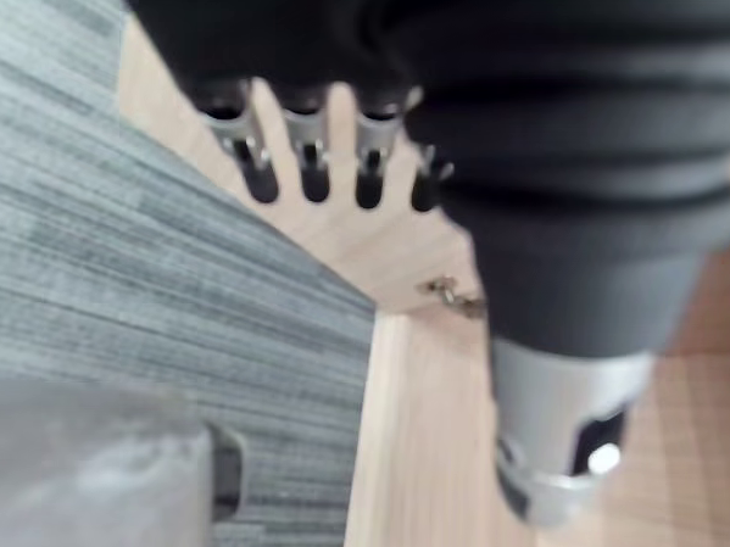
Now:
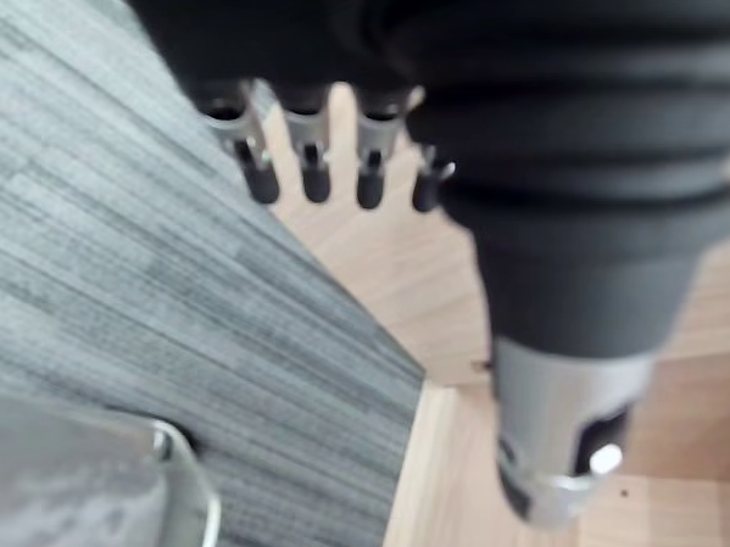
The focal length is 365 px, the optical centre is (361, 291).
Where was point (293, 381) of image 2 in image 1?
[235, 335]
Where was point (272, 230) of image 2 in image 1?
[179, 172]
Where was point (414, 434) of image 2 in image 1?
[372, 364]
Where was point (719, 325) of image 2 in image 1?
hidden
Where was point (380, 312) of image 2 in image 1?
[317, 248]
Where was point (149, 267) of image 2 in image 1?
[32, 233]
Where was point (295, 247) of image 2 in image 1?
[211, 189]
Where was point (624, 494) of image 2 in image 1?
hidden
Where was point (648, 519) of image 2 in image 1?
hidden
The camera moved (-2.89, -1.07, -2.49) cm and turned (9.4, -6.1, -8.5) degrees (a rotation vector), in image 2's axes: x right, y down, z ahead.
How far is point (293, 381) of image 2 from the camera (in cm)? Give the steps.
In image 1: (235, 335)
Lens distortion: small
Without the rotation = (235, 335) rotated by (-9.4, 6.1, 8.5) degrees = (265, 378)
Parallax in x = 265 - 293 = -28 px
Pixels from centre = 265 - 361 = -96 px
Depth = (focal length * move right - pixels from centre * move ahead) / parallax = (365 * (-2.89) - (-96) * (-2.49)) / (-28) = (-1054.85 - 239.04) / (-28) = -1293.89 / (-28) = 46.2 cm
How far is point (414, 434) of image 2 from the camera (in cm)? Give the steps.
In image 1: (372, 364)
Lens distortion: small
Without the rotation = (372, 364) rotated by (-9.4, 6.1, 8.5) degrees = (396, 434)
Parallax in x = 396 - 414 = -18 px
Pixels from centre = 396 - 361 = 35 px
Depth = (focal length * move right - pixels from centre * move ahead) / parallax = (365 * (-2.89) - 35 * (-2.49)) / (-18) = (-1054.85 - (-87.15)) / (-18) = -967.7 / (-18) = 53.8 cm
